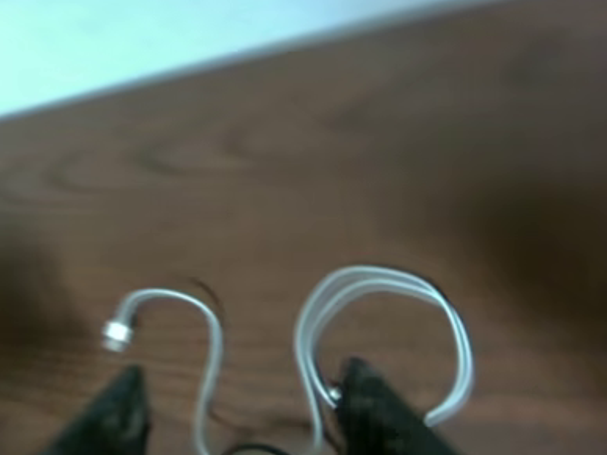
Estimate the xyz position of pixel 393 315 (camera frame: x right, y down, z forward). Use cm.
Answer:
(6.0, 6.0, 35.9)

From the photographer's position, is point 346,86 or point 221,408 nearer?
point 221,408

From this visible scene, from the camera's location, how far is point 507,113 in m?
0.401

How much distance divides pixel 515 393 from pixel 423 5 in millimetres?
330

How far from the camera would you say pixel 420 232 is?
380 millimetres

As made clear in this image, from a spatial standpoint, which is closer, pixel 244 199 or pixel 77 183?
pixel 244 199

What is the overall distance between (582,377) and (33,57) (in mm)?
540

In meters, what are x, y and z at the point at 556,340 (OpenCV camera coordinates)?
(0.151, 0.068, 0.329)

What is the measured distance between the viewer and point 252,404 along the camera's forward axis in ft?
1.170

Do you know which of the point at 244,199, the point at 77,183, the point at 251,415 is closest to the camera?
the point at 251,415

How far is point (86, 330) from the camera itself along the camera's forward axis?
41.6 centimetres

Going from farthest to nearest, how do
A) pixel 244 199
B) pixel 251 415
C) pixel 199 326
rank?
pixel 244 199, pixel 199 326, pixel 251 415

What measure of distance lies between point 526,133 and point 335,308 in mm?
187

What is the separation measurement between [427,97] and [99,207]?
1.020ft

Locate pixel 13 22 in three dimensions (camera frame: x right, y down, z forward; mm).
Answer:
(-276, -196, 450)

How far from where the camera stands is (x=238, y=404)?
359mm

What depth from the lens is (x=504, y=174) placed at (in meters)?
0.382

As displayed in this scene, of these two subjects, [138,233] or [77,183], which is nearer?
[138,233]

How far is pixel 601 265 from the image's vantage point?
341 millimetres

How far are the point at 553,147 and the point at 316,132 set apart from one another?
0.175 m

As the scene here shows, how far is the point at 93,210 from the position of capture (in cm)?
47.2

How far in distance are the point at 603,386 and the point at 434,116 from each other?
0.714 feet

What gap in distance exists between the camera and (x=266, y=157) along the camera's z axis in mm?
443
